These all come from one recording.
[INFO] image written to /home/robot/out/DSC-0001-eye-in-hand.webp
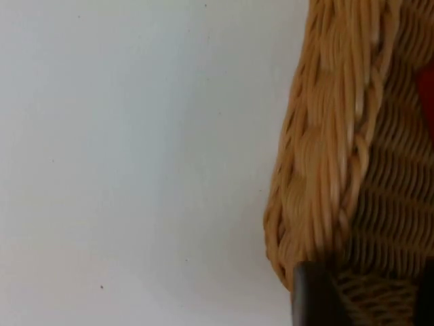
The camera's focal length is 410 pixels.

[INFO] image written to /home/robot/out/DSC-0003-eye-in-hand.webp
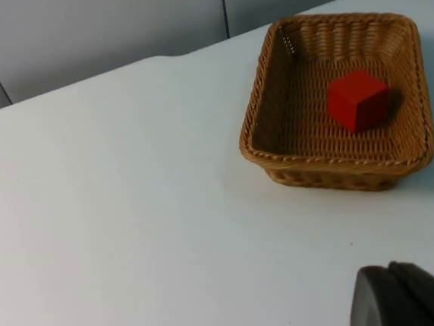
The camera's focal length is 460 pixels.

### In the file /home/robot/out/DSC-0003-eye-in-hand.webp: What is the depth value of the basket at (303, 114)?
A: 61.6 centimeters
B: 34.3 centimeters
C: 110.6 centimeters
A

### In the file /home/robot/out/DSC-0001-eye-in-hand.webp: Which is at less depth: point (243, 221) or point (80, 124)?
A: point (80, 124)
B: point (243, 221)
A

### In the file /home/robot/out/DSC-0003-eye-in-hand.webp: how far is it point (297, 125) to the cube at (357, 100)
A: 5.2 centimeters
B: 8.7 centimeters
B

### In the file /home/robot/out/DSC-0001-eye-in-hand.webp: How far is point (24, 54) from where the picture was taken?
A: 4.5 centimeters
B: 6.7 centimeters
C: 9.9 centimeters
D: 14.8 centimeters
D

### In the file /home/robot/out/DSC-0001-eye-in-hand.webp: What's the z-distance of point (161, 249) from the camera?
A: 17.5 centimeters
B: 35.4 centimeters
A

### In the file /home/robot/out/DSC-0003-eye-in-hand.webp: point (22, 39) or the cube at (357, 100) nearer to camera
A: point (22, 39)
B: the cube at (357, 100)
B

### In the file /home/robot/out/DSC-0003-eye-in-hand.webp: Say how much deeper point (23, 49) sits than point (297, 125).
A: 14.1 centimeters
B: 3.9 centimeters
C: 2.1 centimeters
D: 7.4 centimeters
A

